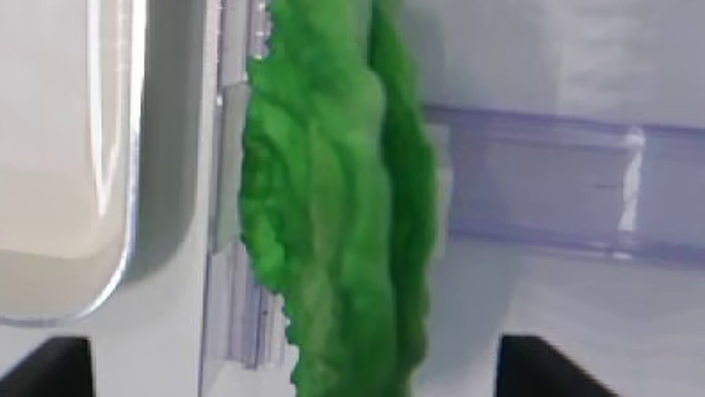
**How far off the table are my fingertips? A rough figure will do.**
108 mm

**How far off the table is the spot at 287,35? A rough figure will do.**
99 mm

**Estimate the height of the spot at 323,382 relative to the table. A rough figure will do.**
119 mm

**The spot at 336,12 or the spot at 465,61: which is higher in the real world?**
The spot at 336,12

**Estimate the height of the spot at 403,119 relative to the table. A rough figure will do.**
94 mm

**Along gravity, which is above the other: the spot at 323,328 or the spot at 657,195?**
The spot at 323,328

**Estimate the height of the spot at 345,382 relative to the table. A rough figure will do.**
119 mm

